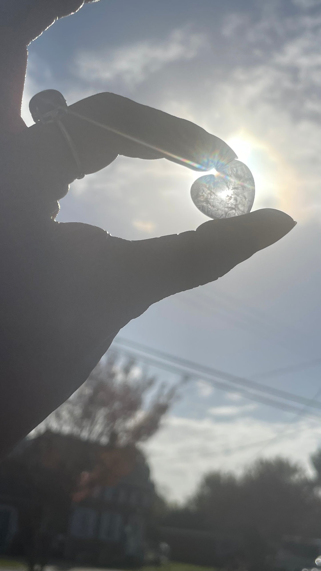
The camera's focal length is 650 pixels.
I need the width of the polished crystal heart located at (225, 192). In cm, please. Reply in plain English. That'd be about 2.1cm.
